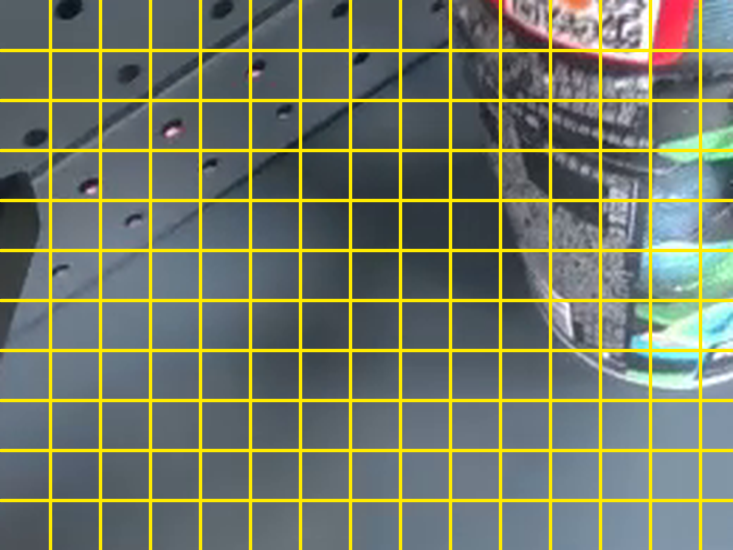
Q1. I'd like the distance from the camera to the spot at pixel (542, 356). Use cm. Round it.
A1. 23

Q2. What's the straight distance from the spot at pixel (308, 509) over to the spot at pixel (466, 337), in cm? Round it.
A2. 6

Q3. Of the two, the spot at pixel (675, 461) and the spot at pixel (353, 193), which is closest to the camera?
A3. spot at pixel (675, 461)

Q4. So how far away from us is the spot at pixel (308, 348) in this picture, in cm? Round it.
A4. 24

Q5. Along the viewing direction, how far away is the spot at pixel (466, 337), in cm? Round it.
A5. 24

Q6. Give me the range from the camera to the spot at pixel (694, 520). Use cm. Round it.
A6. 21

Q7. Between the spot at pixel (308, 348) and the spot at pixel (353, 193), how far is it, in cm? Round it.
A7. 4

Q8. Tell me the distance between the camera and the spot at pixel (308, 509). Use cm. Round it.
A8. 23

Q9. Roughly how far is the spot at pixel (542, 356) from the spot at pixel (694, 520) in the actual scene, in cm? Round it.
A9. 5

